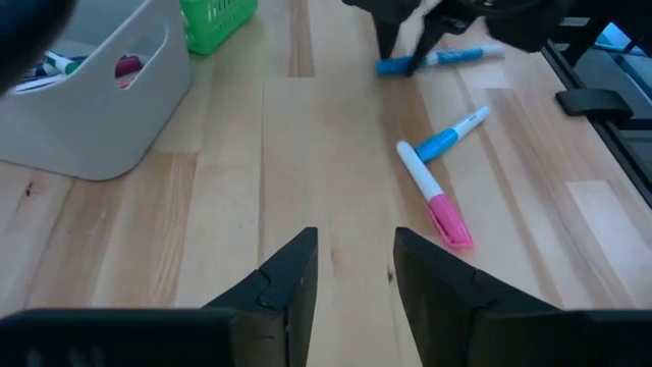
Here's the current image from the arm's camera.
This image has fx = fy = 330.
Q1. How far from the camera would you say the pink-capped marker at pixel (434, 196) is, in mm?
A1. I'd say 213 millimetres.

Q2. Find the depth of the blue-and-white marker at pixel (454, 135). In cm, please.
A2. Looks like 24.4 centimetres.

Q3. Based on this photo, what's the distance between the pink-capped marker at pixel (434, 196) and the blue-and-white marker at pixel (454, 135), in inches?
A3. That's roughly 2.3 inches.

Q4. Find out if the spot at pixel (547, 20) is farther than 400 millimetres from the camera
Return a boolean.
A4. false

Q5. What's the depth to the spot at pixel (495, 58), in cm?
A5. I'd estimate 31.7 centimetres.

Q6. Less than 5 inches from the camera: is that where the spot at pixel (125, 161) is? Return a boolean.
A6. false

